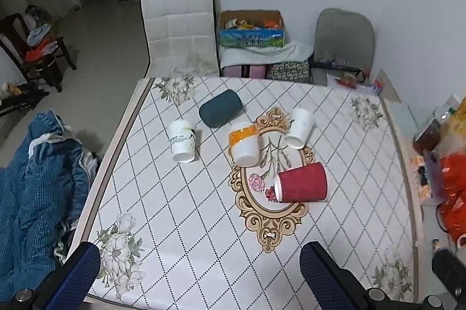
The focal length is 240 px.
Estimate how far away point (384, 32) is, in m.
0.85
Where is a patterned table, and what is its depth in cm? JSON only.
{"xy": [198, 259], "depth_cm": 46.5}
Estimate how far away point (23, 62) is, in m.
1.68
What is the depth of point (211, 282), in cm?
43.8
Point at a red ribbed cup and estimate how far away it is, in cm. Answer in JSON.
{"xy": [302, 182], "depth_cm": 45.5}
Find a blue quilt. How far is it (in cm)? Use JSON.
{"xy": [20, 204], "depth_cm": 88.6}
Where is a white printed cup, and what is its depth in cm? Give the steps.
Location: (182, 141)
Endpoints: (170, 142), (196, 139)
Size in the image = sqrt((196 - 170)^2 + (142 - 139)^2) = 26 px
Actual size ≈ 6.4 cm
Depth = focal length * actual size / size in the image = 240 * 6.4 / 26 = 59.1 cm
